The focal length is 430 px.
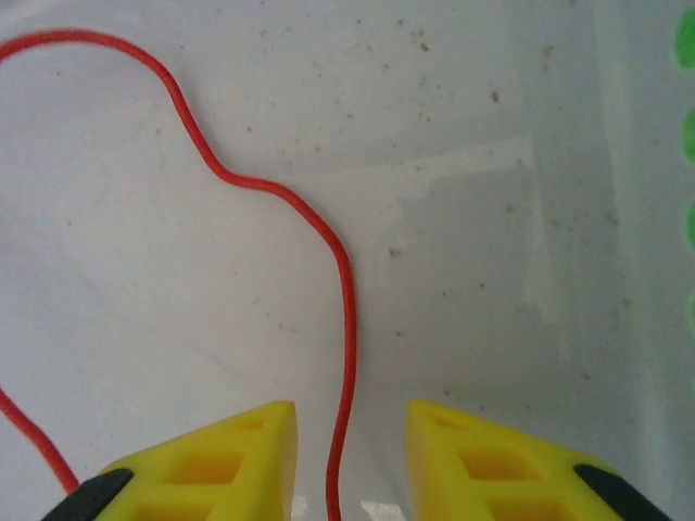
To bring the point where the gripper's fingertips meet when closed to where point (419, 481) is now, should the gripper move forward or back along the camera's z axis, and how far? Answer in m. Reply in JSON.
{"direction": "back", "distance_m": 0.017}

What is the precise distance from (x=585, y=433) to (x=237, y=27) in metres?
0.125

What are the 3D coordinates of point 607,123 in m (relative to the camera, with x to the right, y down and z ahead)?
(0.052, -0.027, 0.083)

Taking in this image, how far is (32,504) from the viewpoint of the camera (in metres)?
0.148

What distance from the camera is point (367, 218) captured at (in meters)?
0.101

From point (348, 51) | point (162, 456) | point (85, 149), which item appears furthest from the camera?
point (85, 149)

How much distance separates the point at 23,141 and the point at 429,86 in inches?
4.80

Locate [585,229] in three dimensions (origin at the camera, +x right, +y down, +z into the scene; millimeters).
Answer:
(50, -7, 88)

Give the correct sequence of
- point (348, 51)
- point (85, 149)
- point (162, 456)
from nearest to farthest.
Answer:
point (162, 456) → point (348, 51) → point (85, 149)

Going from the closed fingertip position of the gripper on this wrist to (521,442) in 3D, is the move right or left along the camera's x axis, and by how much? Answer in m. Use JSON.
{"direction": "right", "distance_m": 0.028}

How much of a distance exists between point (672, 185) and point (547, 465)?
2.33 inches

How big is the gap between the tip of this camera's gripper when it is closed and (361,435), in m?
0.018

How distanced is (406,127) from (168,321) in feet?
0.275

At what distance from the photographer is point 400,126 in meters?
0.096

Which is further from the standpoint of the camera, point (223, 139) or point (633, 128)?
point (223, 139)

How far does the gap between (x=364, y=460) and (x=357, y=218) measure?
0.202ft

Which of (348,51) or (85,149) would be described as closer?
(348,51)

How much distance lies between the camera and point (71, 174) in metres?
0.125

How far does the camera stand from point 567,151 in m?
0.087

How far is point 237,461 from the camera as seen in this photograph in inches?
2.83

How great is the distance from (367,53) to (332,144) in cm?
2.2

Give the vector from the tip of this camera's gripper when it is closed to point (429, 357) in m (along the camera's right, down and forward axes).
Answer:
(0.019, -0.012, 0.008)

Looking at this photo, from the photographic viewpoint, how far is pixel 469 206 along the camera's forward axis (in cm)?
9.4

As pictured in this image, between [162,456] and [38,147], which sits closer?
[162,456]

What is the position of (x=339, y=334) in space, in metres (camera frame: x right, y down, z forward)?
(-0.001, 0.018, 0.107)

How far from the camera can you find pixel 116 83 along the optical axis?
117mm

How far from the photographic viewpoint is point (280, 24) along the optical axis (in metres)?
0.102
